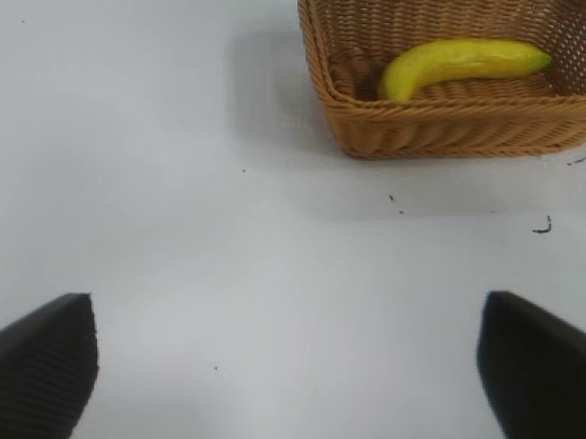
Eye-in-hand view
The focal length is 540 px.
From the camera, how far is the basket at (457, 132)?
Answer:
approx. 37.2 centimeters
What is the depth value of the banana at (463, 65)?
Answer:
approx. 43.6 centimeters
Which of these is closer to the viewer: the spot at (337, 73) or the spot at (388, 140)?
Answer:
the spot at (388, 140)
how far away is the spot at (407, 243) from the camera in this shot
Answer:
approx. 36.9 centimeters
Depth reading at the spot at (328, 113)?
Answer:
approx. 35.4 centimeters
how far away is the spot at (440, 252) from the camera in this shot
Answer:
approx. 36.7 centimeters
